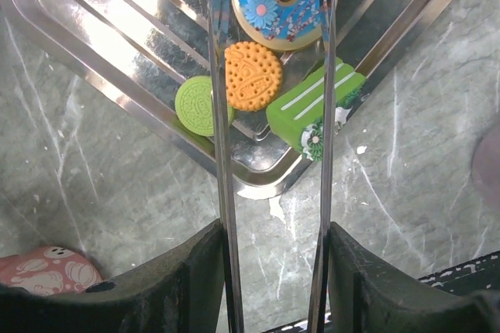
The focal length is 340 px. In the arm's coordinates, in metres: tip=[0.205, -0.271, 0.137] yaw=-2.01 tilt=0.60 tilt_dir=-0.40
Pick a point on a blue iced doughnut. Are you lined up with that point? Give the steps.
Blue iced doughnut: pixel (277, 17)
Spot straight below the gripper: (287, 163)
Error right in the picture ≈ -0.006 m
Error up in the picture ≈ 0.101 m
Picture right, in the arm's axes = (cos(yaw), sin(yaw)) = (cos(-2.01), sin(-2.01)) = (-0.425, -0.905)
Picture up, in the arm's axes = (-sin(yaw), cos(yaw)) = (0.905, -0.425)
Move = error right × picture right + error up × picture up = -0.006 × (-0.425, -0.905) + 0.101 × (0.905, -0.425) = (0.094, -0.037) m
Goal = tip + move = (0.205, -0.271) + (0.094, -0.037) = (0.299, -0.308) m
Distance to move = √(0.094² + (-0.037)²) = 0.101 m
Lined up (within 0.02 m)? 0.101 ≥ 0.02, so no
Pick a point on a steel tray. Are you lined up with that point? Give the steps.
Steel tray: pixel (142, 44)
Spot straight below the gripper: (287, 163)
Error right in the picture ≈ -0.109 m
Error up in the picture ≈ 0.089 m
Picture right, in the arm's axes = (cos(yaw), sin(yaw)) = (cos(-2.01), sin(-2.01)) = (-0.425, -0.905)
Picture up, in the arm's axes = (-sin(yaw), cos(yaw)) = (0.905, -0.425)
Move = error right × picture right + error up × picture up = -0.109 × (-0.425, -0.905) + 0.089 × (0.905, -0.425) = (0.127, 0.061) m
Goal = tip + move = (0.205, -0.271) + (0.127, 0.061) = (0.332, -0.210) m
Distance to move = √(0.127² + 0.061²) = 0.141 m
Lined up (within 0.02 m)? 0.141 ≥ 0.02, so no
